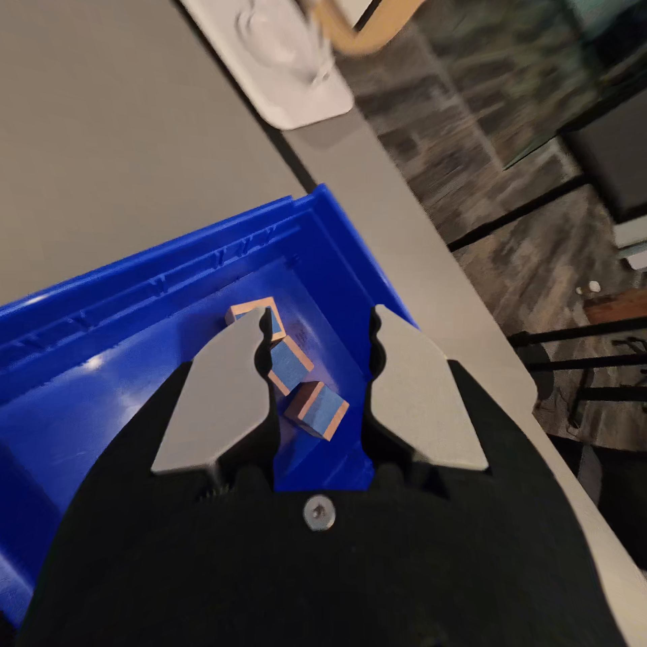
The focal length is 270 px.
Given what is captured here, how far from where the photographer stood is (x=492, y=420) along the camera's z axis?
2.84 inches

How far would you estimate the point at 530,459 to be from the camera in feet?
0.207

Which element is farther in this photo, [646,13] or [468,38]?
[646,13]

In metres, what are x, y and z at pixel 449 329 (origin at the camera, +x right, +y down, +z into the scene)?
(0.187, 0.009, 0.405)

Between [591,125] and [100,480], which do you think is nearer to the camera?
[100,480]

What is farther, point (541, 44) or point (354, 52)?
point (541, 44)

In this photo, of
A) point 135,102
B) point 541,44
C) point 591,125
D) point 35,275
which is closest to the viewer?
point 35,275

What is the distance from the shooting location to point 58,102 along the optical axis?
239 mm

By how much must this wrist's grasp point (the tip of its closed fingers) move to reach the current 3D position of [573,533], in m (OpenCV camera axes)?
(0.048, 0.045, -0.095)

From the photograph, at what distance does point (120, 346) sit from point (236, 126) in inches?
10.73

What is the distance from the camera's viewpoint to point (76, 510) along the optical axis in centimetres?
5.4

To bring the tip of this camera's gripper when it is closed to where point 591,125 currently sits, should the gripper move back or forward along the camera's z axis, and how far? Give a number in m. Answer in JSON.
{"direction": "forward", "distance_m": 0.337}

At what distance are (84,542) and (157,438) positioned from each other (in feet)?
0.070

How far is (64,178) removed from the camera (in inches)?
9.02

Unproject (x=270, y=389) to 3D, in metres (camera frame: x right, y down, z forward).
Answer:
(-0.016, 0.020, 0.082)

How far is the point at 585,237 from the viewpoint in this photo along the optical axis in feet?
8.650

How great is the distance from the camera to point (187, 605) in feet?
0.131

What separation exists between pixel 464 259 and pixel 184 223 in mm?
1750

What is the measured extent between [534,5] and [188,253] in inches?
242.31

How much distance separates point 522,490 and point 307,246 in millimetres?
245

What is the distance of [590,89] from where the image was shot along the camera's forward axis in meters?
3.965

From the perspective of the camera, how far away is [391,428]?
0.070 m

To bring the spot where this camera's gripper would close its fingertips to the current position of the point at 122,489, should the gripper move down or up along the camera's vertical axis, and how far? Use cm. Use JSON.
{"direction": "down", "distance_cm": 4.1}

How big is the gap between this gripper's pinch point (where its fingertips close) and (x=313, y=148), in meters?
0.312

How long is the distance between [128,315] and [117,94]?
0.777 feet

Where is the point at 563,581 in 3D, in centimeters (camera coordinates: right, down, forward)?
(4.0, 4.3, 4.5)

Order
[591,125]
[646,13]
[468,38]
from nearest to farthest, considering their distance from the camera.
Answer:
[591,125]
[468,38]
[646,13]
